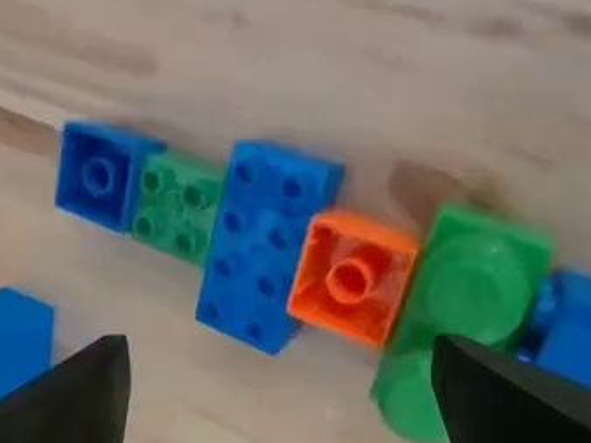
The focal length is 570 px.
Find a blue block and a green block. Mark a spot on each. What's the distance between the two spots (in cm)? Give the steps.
Blue block: pixel (104, 152), depth ≈ 20.1 cm
Green block: pixel (182, 180), depth ≈ 19.0 cm
Offset across the image ≈ 3.0 cm
Depth offset = 20.1 − 19.0 = 1.1 cm
Total distance = √(offset across the image² + depth offset²) = √(3.0² + 1.1²) = 3.2 cm
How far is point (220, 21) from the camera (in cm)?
19.3
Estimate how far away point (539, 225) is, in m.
0.17
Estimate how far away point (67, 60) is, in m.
0.22
